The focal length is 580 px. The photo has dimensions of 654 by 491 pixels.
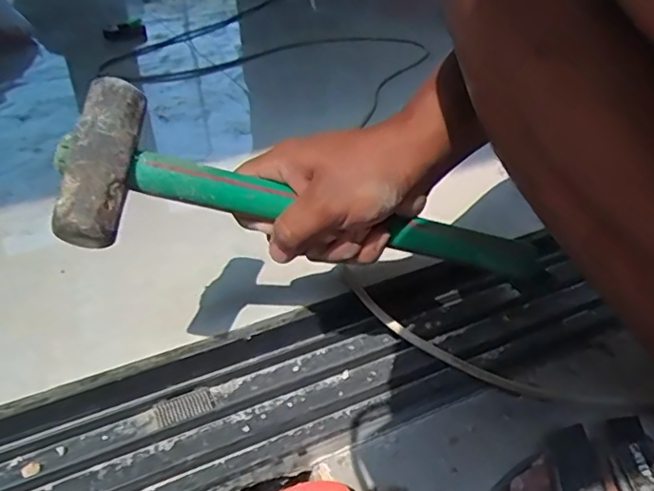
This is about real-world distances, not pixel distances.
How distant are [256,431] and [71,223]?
0.683 feet

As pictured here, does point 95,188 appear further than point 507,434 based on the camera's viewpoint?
No

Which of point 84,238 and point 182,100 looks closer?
point 84,238

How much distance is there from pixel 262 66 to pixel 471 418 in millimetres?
951

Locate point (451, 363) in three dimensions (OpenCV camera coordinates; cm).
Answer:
(10.2, 9.7, 47.3)

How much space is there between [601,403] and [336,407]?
20.6cm

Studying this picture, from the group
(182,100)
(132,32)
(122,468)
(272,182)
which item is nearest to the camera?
(272,182)

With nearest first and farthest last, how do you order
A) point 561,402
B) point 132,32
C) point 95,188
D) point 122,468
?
1. point 95,188
2. point 122,468
3. point 561,402
4. point 132,32

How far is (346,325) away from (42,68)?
3.516 feet

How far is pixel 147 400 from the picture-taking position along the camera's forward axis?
465 mm

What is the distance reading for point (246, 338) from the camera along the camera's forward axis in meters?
0.485

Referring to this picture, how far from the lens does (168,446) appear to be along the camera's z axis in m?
0.422

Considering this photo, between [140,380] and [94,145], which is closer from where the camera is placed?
[94,145]

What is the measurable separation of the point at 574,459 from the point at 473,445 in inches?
2.99

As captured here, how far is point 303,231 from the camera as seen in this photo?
338 millimetres

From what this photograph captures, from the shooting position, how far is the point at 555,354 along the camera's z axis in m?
0.502

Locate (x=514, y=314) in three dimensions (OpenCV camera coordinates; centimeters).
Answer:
(17.2, 6.3, 52.5)

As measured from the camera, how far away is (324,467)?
42.3 centimetres

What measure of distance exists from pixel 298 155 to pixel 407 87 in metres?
0.802

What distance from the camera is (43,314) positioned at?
511mm

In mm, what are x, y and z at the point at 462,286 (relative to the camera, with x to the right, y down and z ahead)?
(130, 40, 554)

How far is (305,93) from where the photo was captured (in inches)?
46.11

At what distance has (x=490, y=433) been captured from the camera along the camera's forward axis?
17.25 inches
